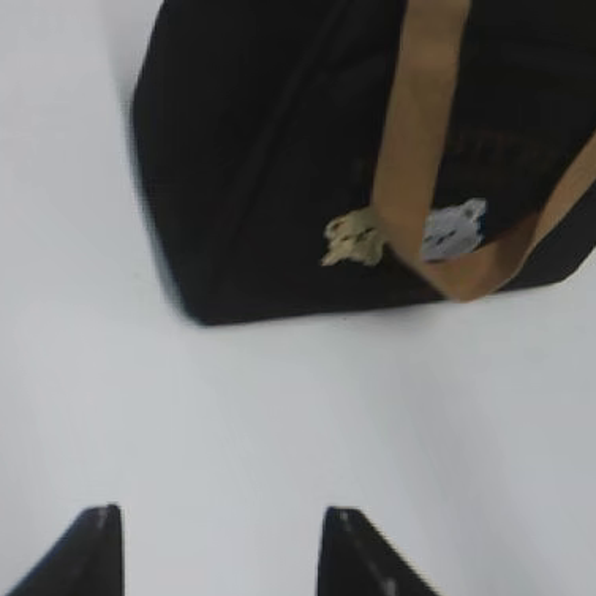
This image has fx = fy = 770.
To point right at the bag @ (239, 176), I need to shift 0.7 centimetres right and 3.6 centimetres up.
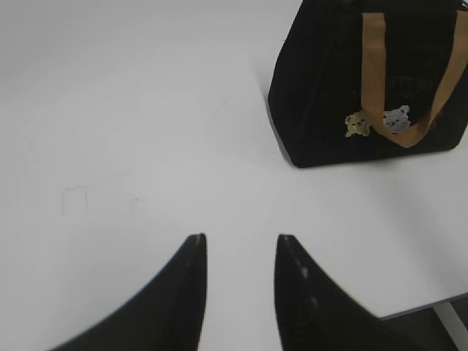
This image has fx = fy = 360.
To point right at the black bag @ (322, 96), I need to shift 8.3 centimetres right and 1.1 centimetres up.
